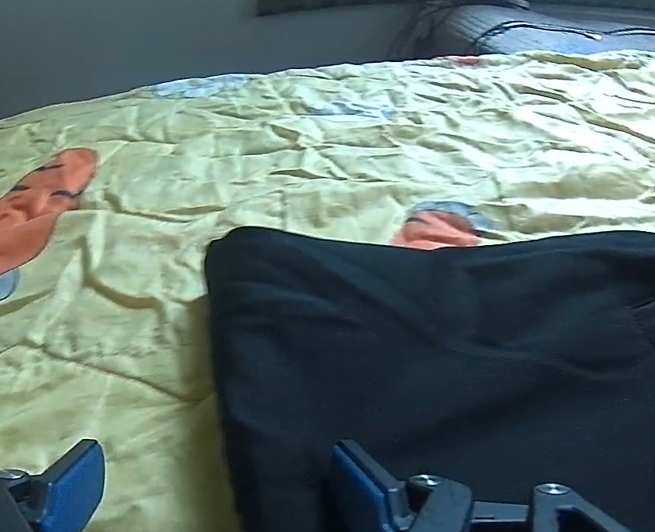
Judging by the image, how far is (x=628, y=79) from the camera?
597 millimetres

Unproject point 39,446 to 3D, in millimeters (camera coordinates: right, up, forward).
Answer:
(-106, -67, 189)

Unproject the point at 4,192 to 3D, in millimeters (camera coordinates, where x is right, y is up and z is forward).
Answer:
(-245, 61, 393)

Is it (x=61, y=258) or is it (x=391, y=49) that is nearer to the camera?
(x=61, y=258)

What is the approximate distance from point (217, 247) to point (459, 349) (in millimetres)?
116

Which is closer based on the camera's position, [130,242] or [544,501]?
[544,501]

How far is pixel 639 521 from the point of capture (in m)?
0.140

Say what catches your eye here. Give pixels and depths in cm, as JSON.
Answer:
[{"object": "black pants", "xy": [500, 371], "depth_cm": 19.3}, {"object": "yellow bedspread", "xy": [43, 356], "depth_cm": 23.5}]

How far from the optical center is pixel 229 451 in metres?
0.167

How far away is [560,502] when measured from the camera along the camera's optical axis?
9.1 cm

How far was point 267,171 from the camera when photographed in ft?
1.296

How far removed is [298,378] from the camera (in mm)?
189

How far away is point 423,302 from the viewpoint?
8.71 inches

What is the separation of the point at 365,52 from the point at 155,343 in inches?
48.90

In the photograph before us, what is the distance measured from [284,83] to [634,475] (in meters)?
0.529

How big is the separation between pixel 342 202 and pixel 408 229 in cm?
4.7

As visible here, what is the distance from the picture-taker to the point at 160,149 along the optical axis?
0.447m

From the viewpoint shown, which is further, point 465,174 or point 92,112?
point 92,112
